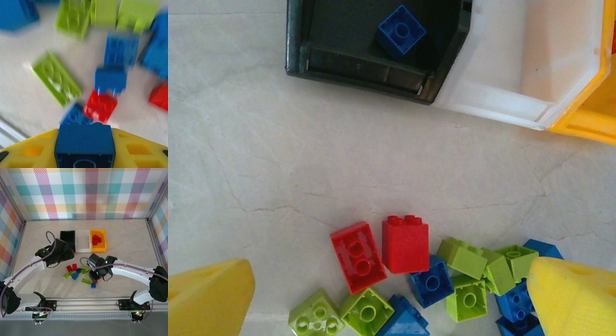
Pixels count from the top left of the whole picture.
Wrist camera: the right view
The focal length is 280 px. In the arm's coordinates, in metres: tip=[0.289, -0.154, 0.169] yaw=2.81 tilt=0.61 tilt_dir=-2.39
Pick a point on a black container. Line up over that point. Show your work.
Black container: pixel (356, 66)
Going straight down, the gripper lands at: (334, 223)
Gap right in the image ≈ 0.010 m
Gap up in the image ≈ 0.121 m
Image right, in the arm's axes = (cos(yaw), sin(yaw)) = (cos(2.81), sin(2.81)) = (-0.946, 0.326)
Image up, in the arm's axes = (-sin(yaw), cos(yaw)) = (-0.326, -0.946)
Move = gap right × image right + gap up × image up = 0.010 × (-0.946, 0.326) + 0.121 × (-0.326, -0.946) = (-0.049, -0.111) m
Goal = tip + move = (0.289, -0.154) + (-0.049, -0.111) = (0.240, -0.265) m
Distance to move = √((-0.049)² + (-0.111)²) = 0.121 m
Already lined up (within 0.02 m)? 0.121 ≥ 0.02, so no
